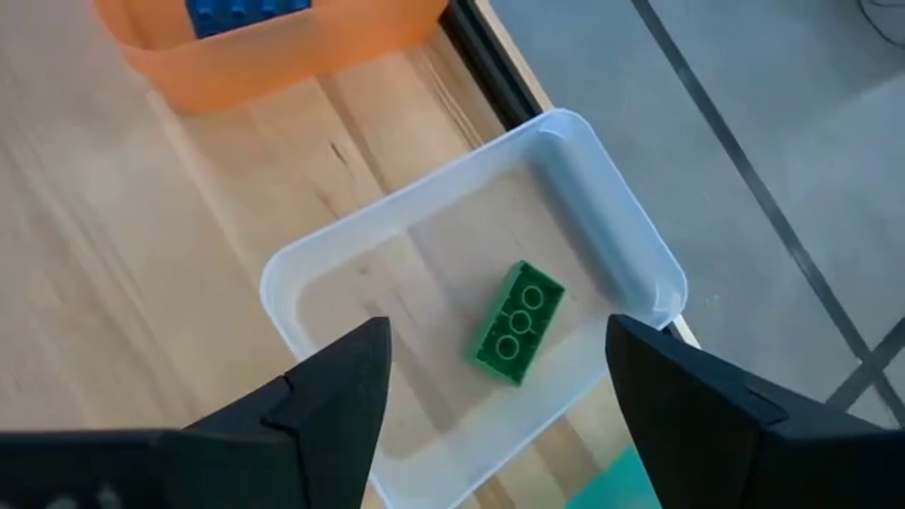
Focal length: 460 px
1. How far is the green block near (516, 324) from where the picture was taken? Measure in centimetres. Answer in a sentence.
It's about 26.2 cm away.
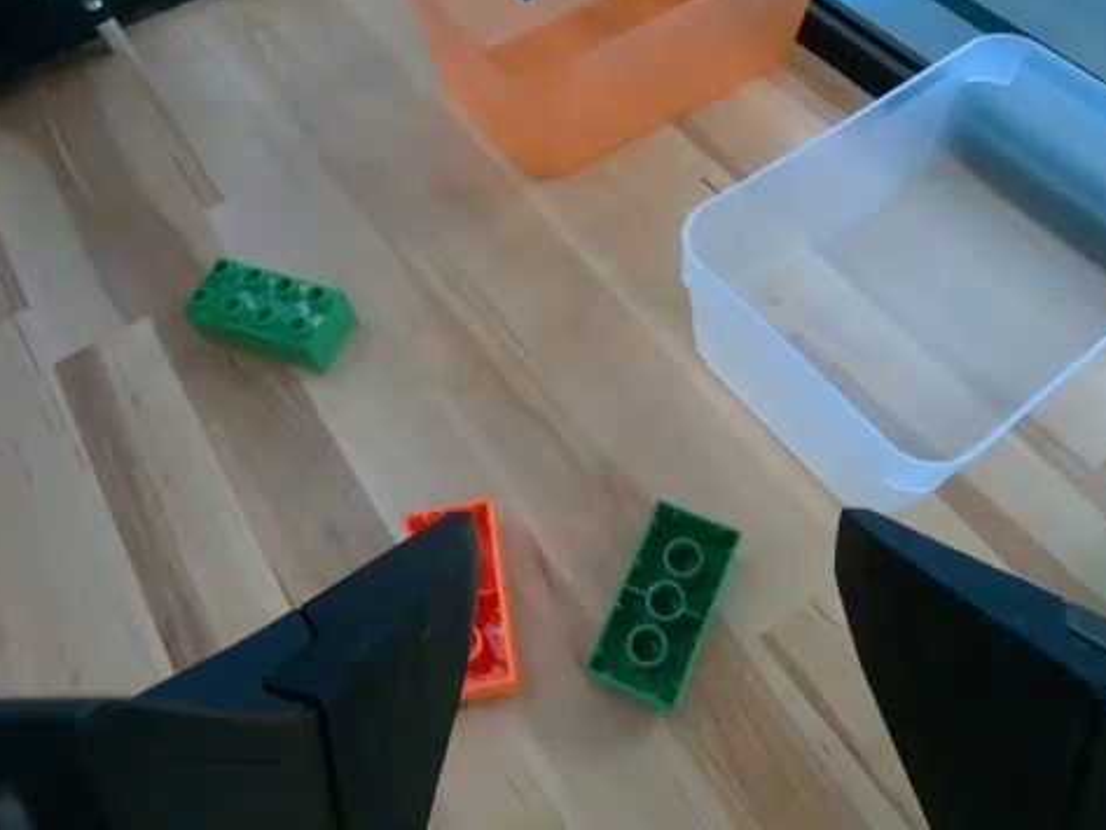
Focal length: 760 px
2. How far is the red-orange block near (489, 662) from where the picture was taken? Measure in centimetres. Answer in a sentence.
It's about 25.1 cm away.
